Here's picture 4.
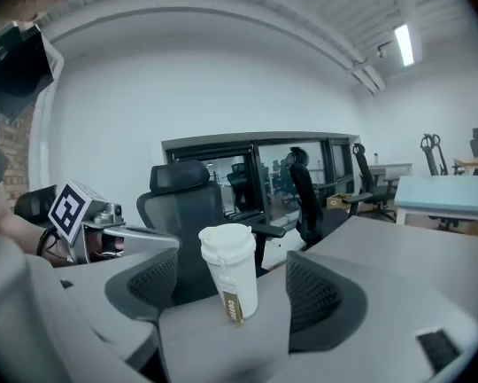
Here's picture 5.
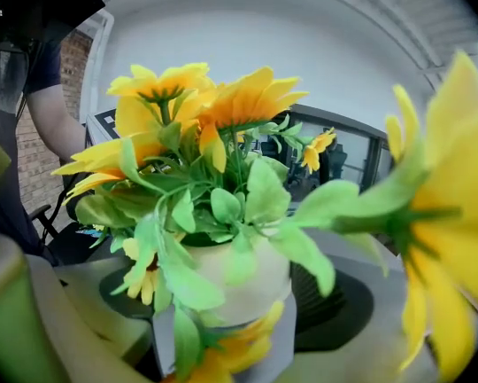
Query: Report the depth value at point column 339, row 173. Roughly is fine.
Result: 1.6 meters
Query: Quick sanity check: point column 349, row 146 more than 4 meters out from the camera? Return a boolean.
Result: false
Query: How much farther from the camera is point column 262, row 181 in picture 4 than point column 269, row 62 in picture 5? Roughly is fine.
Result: 0.7 meters
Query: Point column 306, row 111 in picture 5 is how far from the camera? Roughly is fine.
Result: 1.2 meters
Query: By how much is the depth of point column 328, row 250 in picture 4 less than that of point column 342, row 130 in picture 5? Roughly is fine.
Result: 1.0 meters
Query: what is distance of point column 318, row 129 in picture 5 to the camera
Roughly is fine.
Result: 1.4 meters
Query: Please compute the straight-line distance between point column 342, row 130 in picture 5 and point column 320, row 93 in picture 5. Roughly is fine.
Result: 0.8 meters
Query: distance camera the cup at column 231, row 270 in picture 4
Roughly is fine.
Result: 0.2 meters
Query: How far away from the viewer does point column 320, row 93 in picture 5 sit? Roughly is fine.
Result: 1.0 meters
